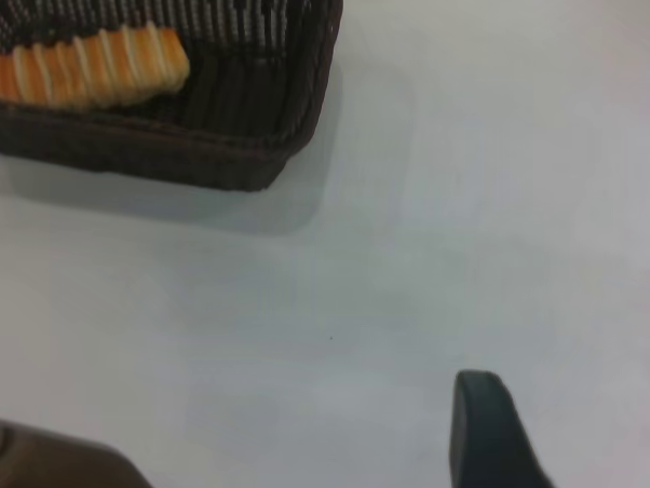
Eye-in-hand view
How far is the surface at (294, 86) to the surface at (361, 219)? about 11.5 centimetres
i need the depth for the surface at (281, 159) about 42.8 centimetres
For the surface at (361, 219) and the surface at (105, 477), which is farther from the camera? the surface at (361, 219)
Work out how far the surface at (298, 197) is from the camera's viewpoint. about 52.1 centimetres
